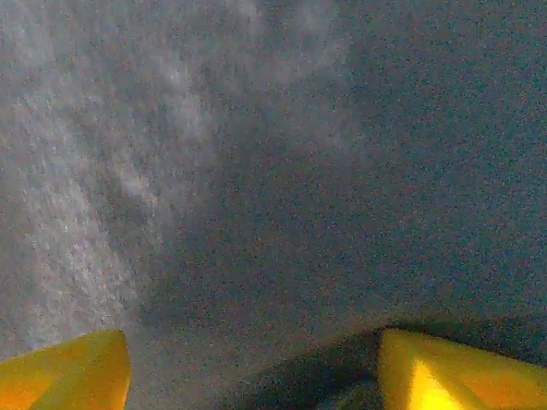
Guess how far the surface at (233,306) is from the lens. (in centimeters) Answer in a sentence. The surface at (233,306) appears at a camera distance of 10.0 centimeters.
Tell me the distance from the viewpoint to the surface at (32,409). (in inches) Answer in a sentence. From the viewpoint of this photo, the surface at (32,409) is 2.3 inches away.
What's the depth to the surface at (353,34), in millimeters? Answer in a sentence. The depth of the surface at (353,34) is 81 millimeters.
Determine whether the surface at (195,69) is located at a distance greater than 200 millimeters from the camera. No
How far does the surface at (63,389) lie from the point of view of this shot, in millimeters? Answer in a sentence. The camera sees the surface at (63,389) at a depth of 65 millimeters.
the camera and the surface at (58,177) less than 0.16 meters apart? Yes
